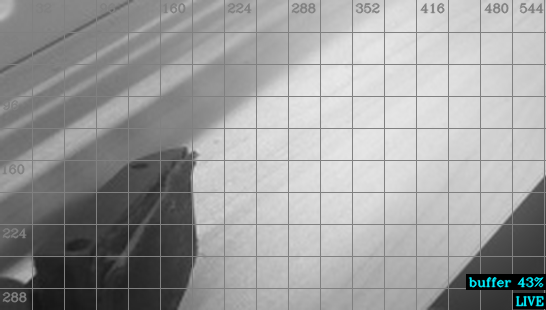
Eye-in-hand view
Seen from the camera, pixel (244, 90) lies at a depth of 5.4 inches.
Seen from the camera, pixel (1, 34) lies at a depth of 4.9 inches.
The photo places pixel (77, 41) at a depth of 5.5 inches.
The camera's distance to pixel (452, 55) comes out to 5.9 inches.
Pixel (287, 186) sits 5.0 inches from the camera.
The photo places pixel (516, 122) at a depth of 5.6 inches.
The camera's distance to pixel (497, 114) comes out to 5.6 inches.
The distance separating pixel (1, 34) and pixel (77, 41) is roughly 0.7 inches.
